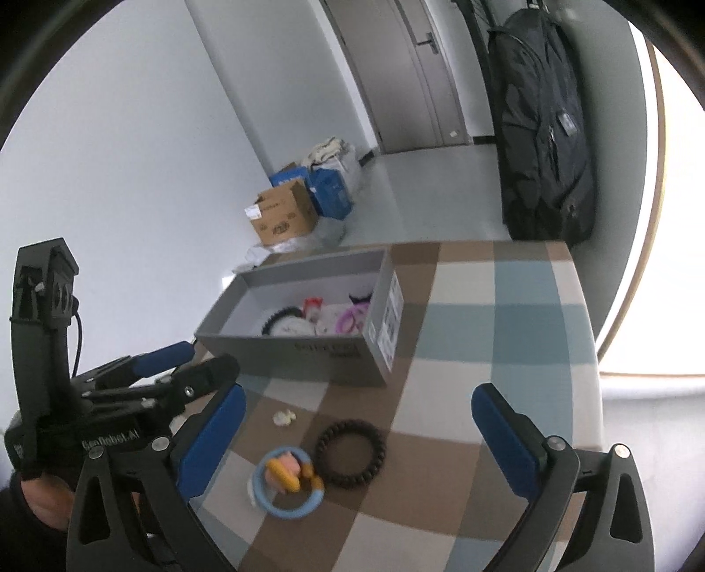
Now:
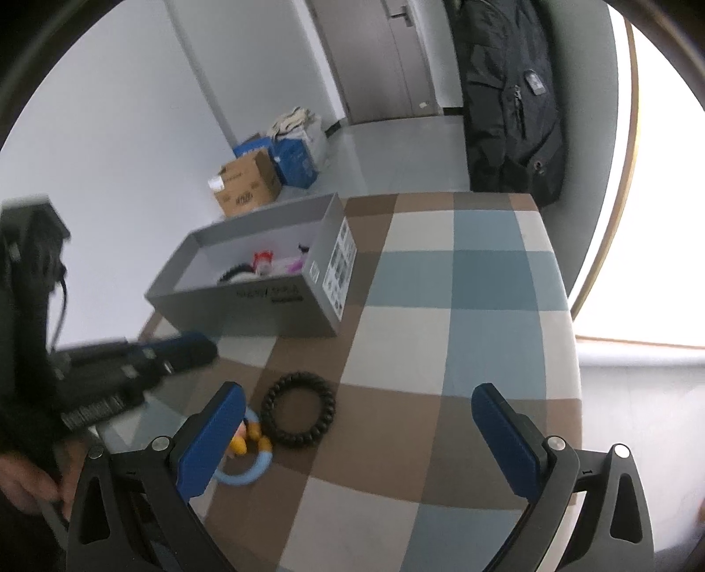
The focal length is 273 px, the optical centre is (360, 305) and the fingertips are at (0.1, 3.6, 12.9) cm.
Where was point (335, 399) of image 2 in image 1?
[385, 445]
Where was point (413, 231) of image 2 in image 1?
[457, 283]
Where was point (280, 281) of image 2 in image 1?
[341, 340]
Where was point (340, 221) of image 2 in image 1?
[391, 276]
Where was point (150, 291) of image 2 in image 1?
[199, 330]
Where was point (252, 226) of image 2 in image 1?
[302, 273]
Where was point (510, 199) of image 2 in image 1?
[547, 249]
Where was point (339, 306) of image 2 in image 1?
[390, 358]
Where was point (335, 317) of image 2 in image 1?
[386, 369]
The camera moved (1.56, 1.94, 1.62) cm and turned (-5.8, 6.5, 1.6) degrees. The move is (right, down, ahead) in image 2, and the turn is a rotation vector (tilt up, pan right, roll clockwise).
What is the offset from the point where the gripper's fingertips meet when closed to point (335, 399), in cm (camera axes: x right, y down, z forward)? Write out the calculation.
Same point in image 1: (385, 445)
Lens distortion: too large to triangulate
Estimated depth ≈ 16.3 cm
Right of the camera ≈ -1.6 cm
Down from the camera ≈ 5.9 cm
Offset = (right, down, depth) - fingertips = (-1.6, 5.9, 16.3) - (0.1, 3.6, 12.9) = (-1.7, 2.3, 3.4) cm
Would the fingertips close on that exact spot? no
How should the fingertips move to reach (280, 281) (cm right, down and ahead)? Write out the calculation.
Same point in image 1: (341, 340)
Lens distortion: small
With the camera's turn undone = (341, 340) rotated by (5.8, -6.5, -1.6) degrees = (310, 313)
Disparity in y = 313 - 281 = 32 px
Pixels from centre = 313 - 305 = 8 px
Depth = (focal length * move down - pixels from centre * move ahead) / disparity = (273 * 1.94 - 8 * 1.62) / 32 = (529.62 - 12.96) / 32 = 516.66 / 32 = 16.1 cm
Right of the camera ≈ -4.9 cm
Down from the camera ≈ -1.5 cm
Offset = (right, down, depth) - fingertips = (-4.9, -1.5, 16.1) - (0.1, 3.6, 12.9) = (-5.0, -5.1, 3.2) cm
Would the fingertips close on that exact spot? no
